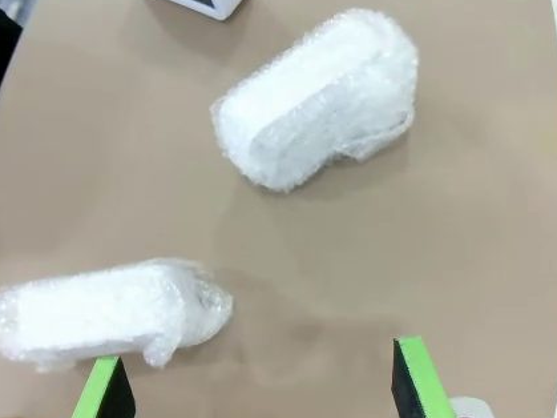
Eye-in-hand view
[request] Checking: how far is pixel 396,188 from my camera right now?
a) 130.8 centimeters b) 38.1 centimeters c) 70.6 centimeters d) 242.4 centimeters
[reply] b) 38.1 centimeters
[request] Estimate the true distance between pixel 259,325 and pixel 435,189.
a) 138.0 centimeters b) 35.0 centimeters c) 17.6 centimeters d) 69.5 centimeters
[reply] c) 17.6 centimeters
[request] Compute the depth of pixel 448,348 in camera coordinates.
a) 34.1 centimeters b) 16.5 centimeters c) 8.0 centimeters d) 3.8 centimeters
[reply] a) 34.1 centimeters
